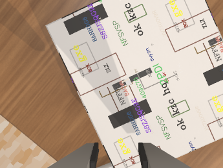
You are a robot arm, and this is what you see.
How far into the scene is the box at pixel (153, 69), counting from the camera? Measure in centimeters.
13.0 centimeters
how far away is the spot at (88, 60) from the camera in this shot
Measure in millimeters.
130 millimeters
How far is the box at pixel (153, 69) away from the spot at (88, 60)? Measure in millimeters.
35 millimeters
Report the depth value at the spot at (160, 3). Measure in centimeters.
12.5 centimeters
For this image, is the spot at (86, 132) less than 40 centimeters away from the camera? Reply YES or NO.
YES
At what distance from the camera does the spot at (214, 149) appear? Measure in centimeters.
18.1 centimeters
